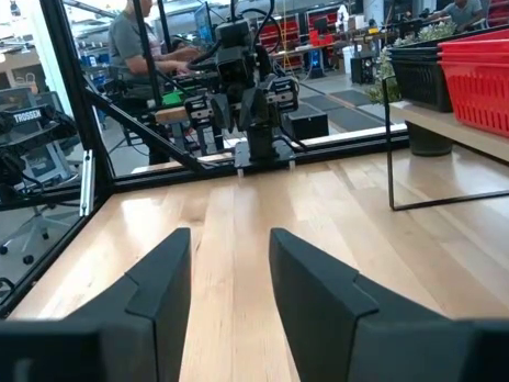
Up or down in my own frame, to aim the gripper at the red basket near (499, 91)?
Go up.

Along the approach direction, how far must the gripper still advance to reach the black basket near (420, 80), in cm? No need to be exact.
31 cm more.

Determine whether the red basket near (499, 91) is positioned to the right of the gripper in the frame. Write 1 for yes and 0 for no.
1

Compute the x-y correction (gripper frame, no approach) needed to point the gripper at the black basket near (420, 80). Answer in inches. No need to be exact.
You'd move 9 in right and 1 in up.

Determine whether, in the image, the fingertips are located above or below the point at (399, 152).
In the image, the fingertips are below the point at (399, 152).

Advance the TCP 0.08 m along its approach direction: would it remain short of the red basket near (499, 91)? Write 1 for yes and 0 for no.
1

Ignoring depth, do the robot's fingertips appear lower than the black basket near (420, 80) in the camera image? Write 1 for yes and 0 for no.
1.

